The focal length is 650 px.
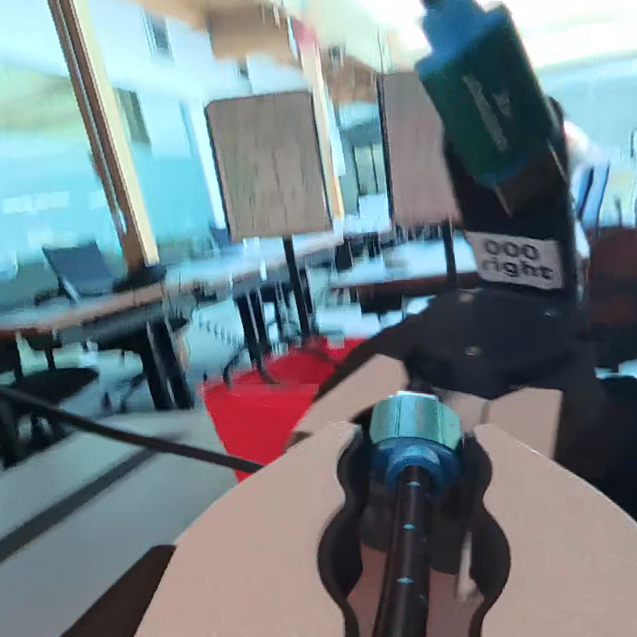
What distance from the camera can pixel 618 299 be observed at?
204.5cm

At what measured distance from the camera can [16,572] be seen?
0.524 meters

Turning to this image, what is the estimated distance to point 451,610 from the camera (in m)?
0.351

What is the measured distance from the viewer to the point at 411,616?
0.261ft

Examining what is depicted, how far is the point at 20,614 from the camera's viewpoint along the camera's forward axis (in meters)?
0.453

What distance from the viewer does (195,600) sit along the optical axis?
0.081 metres
